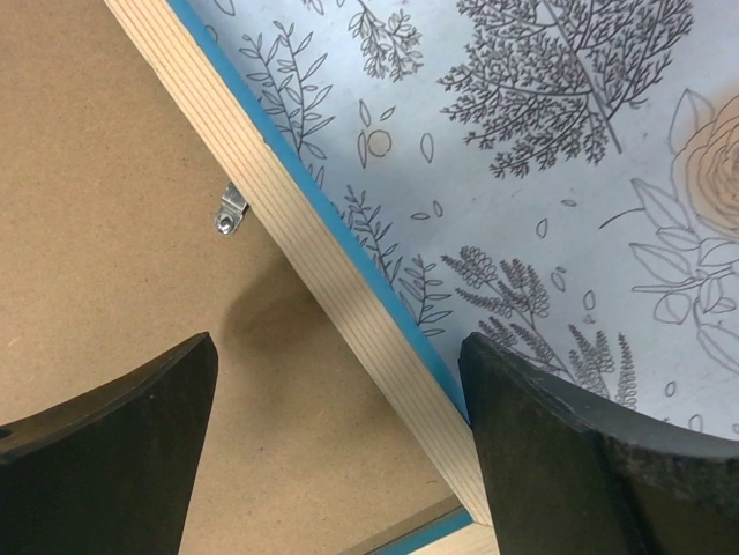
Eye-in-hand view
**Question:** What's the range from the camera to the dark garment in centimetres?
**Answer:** I don't see the dark garment anywhere in the frame.

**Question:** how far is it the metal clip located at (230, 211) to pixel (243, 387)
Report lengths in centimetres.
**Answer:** About 5.9 centimetres apart.

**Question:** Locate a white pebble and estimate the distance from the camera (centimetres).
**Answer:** I can't tell, because I don't see any white pebble.

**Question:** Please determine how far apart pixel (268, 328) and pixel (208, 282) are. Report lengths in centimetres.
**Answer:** My estimate is 2.5 centimetres.

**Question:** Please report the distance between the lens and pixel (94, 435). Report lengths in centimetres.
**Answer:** Pixel (94, 435) sits about 7.6 centimetres away.

